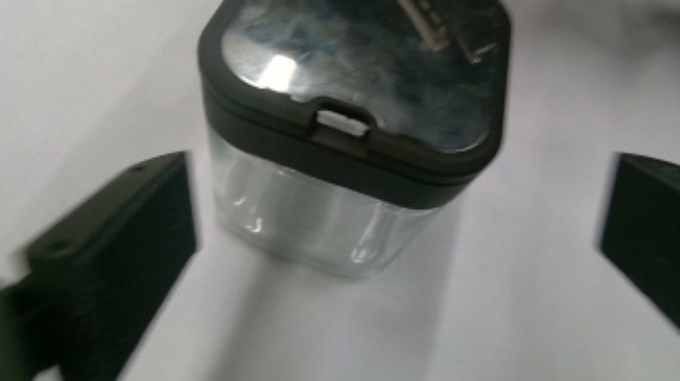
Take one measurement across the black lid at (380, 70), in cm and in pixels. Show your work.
Actual size ≈ 7.3 cm
Edges: (216, 12), (502, 113)
Size in pixels = √((502 - 216)² + (113 - 12)²) = 303 px
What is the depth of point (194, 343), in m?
0.14
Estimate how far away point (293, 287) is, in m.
0.16
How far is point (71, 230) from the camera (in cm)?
6.4
